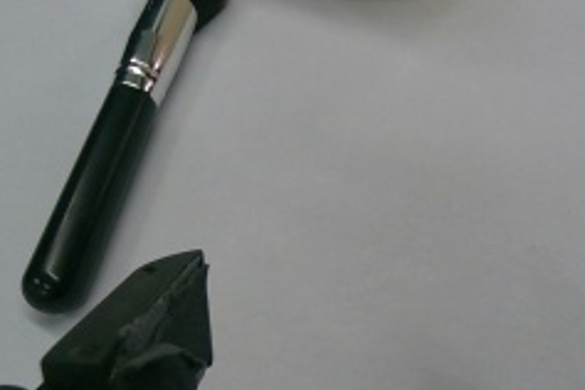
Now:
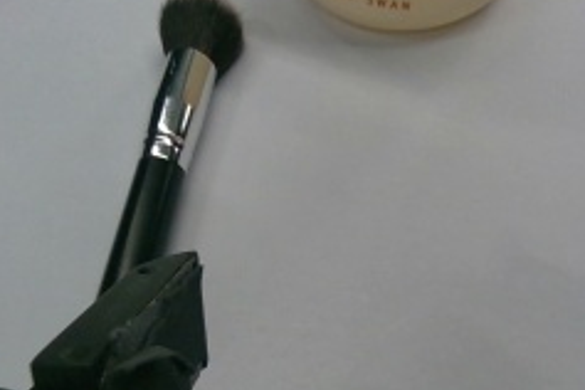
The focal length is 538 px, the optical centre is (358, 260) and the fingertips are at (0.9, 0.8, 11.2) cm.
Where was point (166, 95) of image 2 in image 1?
[142, 28]
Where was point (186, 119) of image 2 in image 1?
[161, 57]
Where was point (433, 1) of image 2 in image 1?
out of view
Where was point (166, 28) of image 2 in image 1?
out of view
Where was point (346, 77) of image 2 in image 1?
[330, 28]
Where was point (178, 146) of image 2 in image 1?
[151, 79]
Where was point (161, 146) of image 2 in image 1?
[132, 76]
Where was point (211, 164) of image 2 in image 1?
[185, 104]
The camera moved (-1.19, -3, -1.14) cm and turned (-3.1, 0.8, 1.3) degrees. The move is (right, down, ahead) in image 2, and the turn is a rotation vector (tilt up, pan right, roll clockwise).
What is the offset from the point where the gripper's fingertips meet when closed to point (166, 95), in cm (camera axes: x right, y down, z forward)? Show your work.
Same point in image 1: (142, 28)
Lens distortion: small
Without the rotation = (142, 28) rotated by (3.1, -0.8, -1.3) degrees = (122, -4)
Parallax in y = -4 - 95 = -99 px
Pixels from centre = -4 - 260 = -264 px
Depth = (focal length × move down - pixels from centre × move ahead) / parallax = (538 × (-3) - (-264) × (-1.14)) / (-99) = (-1614 - 300.96) / (-99) = -1914.96 / (-99) = 19.3 cm
Right of the camera = (x - centre x) × depth / focal length = (166 - 358) × 19.3 / 538 = -6.9 cm
Down from the camera = (y - centre y) × depth / focal length = (95 - 260) × 19.3 / 538 = -5.9 cm
Offset = (right, down, depth) - fingertips = (-6.9, -5.9, 19.3) - (0.9, 0.8, 11.2) = (-7.8, -6.7, 8.1) cm
Between the fingers? no
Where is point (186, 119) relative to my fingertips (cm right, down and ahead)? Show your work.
Same point in image 1: (161, 57)
Lens distortion: small
Without the rotation = (161, 57) rotated by (3.1, -0.8, -1.3) degrees = (143, 27)
Parallax in y = 27 - 119 = -92 px
Pixels from centre = 27 - 260 = -233 px
Depth = (focal length × move down - pixels from centre × move ahead) / parallax = (538 × (-3) - (-233) × (-1.14)) / (-92) = (-1614 - 265.62) / (-92) = -1879.62 / (-92) = 20.4 cm
Right of the camera = (x - centre x) × depth / focal length = (186 - 358) × 20.4 / 538 = -6.5 cm
Down from the camera = (y - centre y) × depth / focal length = (119 - 260) × 20.4 / 538 = -5.3 cm
Offset = (right, down, depth) - fingertips = (-6.5, -5.3, 20.4) - (0.9, 0.8, 11.2) = (-7.4, -6.1, 9.2) cm
Between the fingers? no
